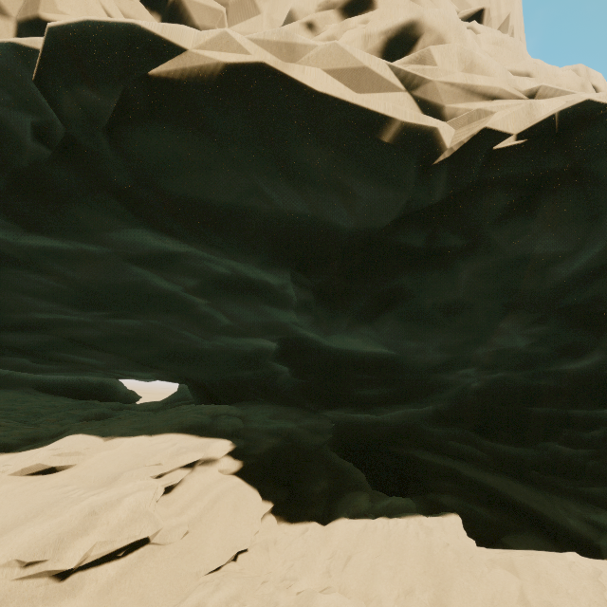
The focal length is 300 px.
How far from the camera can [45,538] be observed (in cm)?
368

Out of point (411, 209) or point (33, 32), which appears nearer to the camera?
point (411, 209)

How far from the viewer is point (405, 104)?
203 inches

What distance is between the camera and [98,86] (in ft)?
12.9

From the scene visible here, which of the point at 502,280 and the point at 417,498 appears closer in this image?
the point at 502,280

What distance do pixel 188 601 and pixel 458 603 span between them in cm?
362

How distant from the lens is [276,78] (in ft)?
13.5

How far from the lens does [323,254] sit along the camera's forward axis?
629 centimetres

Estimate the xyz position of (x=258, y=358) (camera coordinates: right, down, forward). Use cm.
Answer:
(-169, 205, 1141)

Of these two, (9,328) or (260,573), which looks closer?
(260,573)

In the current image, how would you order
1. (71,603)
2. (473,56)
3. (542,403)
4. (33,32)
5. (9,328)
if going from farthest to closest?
1. (33,32)
2. (542,403)
3. (9,328)
4. (473,56)
5. (71,603)

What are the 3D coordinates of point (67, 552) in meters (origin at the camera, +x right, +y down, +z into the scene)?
(-2.85, 3.01, 3.67)

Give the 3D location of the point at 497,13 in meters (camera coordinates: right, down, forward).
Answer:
(10.15, -15.16, 15.88)

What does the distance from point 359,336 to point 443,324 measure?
202 centimetres

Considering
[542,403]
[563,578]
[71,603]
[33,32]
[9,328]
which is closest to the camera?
[71,603]

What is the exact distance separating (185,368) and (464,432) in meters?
10.8

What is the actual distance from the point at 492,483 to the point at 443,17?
13.0m

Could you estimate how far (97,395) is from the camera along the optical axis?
58.5 feet

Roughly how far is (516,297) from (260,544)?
6.88m

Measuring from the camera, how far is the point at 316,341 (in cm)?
946

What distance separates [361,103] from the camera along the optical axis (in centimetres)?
447

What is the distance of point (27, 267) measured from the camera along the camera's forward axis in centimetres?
616

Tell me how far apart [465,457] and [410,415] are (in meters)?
3.23
